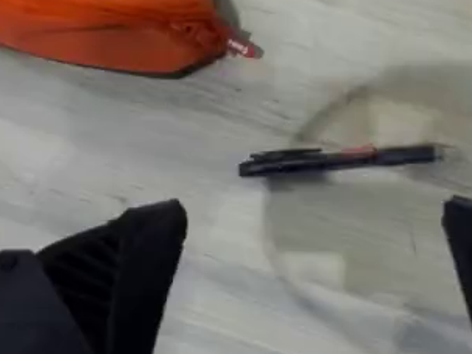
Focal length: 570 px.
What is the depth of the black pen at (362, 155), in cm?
37.1
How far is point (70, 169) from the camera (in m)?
0.396
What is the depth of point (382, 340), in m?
0.389
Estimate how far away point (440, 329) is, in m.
0.384
